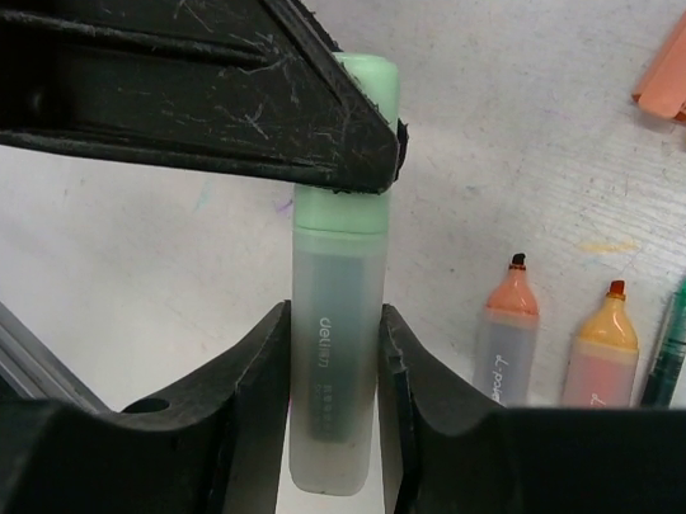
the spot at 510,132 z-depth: 0.22 m
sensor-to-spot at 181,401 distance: 0.08 m
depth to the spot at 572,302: 0.21 m
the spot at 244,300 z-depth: 0.30 m
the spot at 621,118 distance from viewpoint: 0.20 m
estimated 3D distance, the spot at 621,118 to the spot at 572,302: 0.08 m
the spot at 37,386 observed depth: 0.41 m
